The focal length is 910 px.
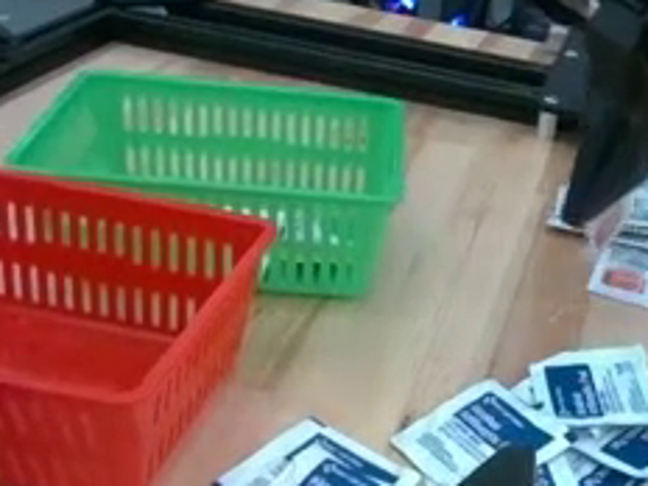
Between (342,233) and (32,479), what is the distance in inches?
6.18

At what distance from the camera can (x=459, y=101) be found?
0.624 metres

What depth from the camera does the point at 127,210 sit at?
0.371 metres

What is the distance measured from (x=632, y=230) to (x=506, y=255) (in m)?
0.082

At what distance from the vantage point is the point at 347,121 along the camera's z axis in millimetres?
480

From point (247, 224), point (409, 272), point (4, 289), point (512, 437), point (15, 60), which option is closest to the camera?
point (512, 437)

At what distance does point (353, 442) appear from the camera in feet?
1.076

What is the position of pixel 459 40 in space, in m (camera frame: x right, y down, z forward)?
(0.109, -0.161, 0.735)

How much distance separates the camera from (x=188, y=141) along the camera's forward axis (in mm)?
487

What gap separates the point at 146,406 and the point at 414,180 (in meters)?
0.278

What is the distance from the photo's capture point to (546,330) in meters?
0.397

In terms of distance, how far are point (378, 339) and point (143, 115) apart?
17.6cm

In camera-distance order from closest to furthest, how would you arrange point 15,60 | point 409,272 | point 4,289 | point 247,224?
point 247,224 < point 4,289 < point 409,272 < point 15,60

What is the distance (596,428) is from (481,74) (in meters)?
0.380

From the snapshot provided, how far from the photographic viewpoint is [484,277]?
1.428 ft

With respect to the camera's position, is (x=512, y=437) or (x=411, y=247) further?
(x=411, y=247)

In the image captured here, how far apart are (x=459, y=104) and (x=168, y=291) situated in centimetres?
31.1

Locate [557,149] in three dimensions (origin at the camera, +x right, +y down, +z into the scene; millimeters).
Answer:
(150, -62, 577)

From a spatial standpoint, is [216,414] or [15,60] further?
[15,60]

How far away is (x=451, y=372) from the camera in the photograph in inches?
14.54

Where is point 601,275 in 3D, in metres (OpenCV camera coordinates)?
(0.138, 0.015, 0.440)

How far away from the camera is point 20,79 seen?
0.607 meters

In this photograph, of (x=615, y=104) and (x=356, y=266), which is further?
(x=356, y=266)
